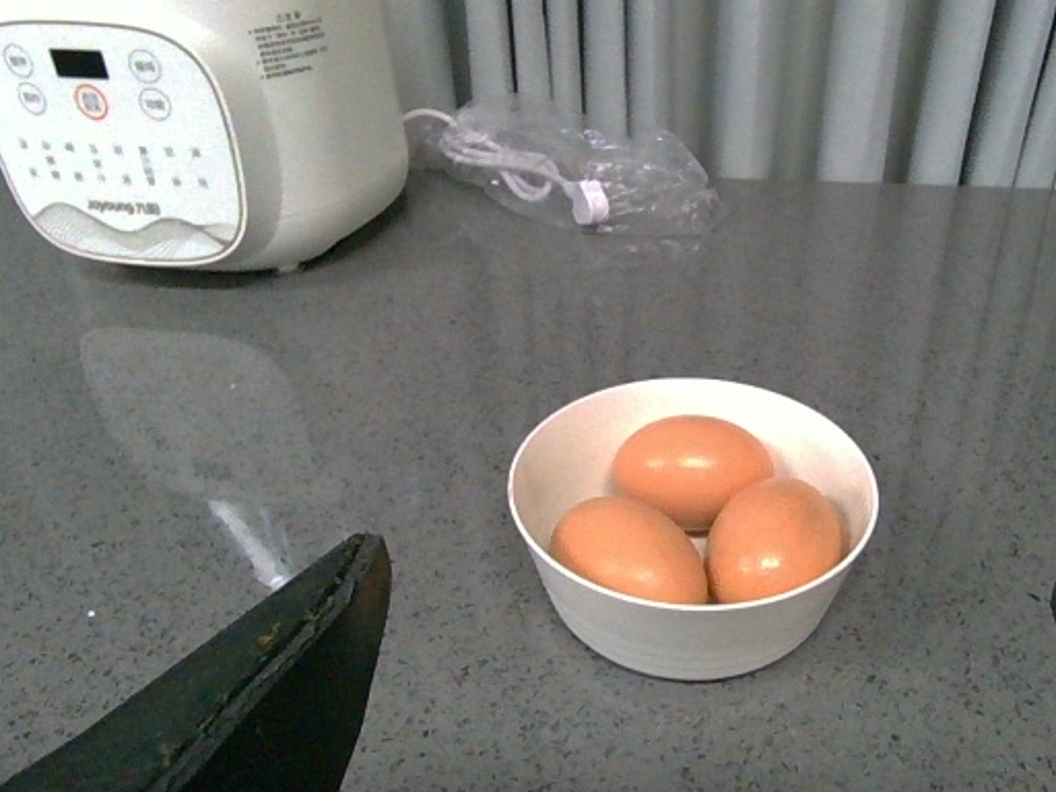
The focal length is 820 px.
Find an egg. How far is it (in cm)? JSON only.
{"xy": [776, 537], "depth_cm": 24.6}
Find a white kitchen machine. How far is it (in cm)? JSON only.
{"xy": [190, 102], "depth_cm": 42.7}
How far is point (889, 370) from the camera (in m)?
0.42
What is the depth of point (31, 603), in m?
0.28
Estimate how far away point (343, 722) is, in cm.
8.9
